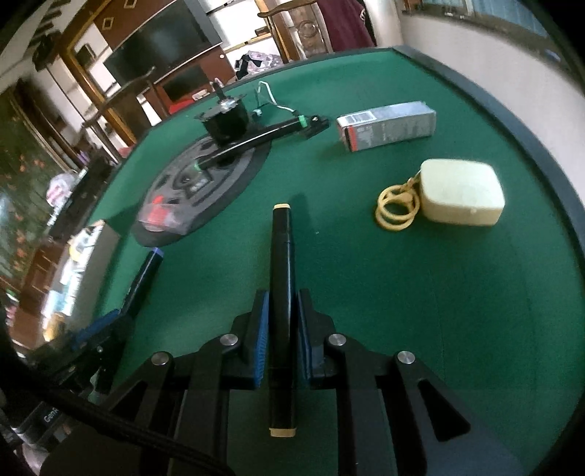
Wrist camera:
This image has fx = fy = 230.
Can you measure the spot at (249, 292) to the spot at (271, 378) (meters)? Roughly is fine.
0.07
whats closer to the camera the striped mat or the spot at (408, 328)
not in this picture
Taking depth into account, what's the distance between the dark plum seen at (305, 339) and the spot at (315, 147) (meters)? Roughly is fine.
dark plum not found
Quick one: depth of the spot at (165, 239) (meters)? Roughly is fine.
0.22
Point to the small red-and-grey carton, then give the depth in meters.
(387, 126), 0.16 m
